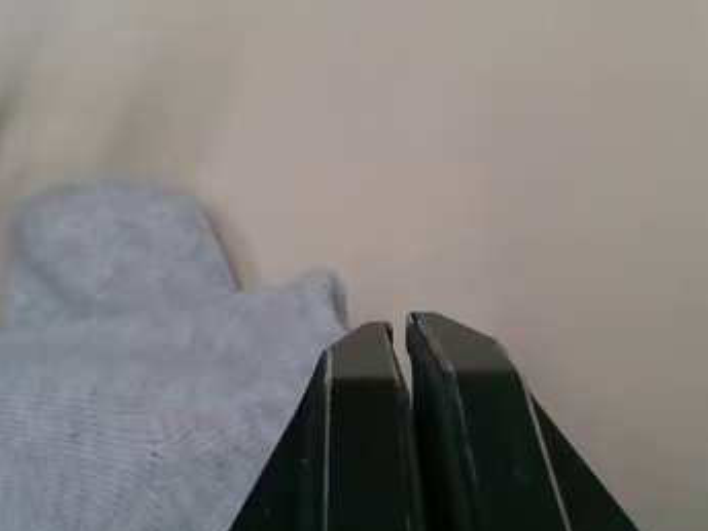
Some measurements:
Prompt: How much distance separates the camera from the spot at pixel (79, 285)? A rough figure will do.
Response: 19 centimeters

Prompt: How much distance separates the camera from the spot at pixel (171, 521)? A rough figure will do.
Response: 13 centimeters

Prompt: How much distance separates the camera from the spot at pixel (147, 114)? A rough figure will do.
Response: 27 centimeters

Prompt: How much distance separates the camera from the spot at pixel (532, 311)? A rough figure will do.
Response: 15 centimeters

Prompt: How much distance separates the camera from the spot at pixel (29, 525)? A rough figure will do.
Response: 15 centimeters

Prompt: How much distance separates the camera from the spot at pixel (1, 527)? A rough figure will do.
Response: 16 centimeters

